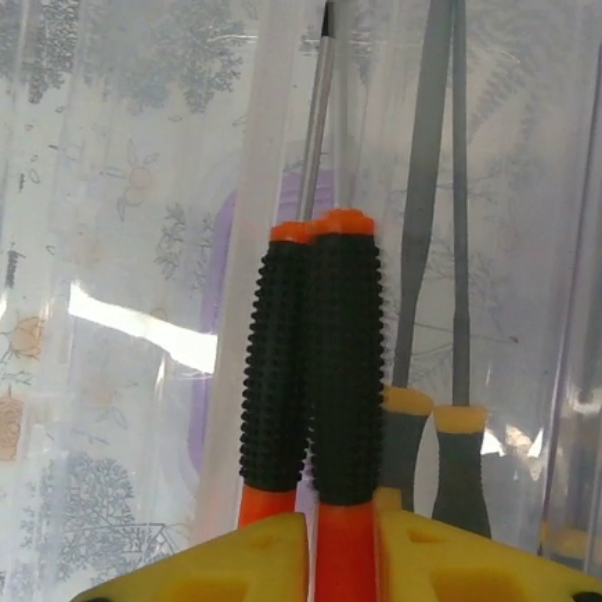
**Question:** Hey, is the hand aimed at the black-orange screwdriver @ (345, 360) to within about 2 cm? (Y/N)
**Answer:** N

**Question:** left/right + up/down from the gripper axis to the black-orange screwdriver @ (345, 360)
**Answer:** right: 0.1 cm; up: 3.0 cm

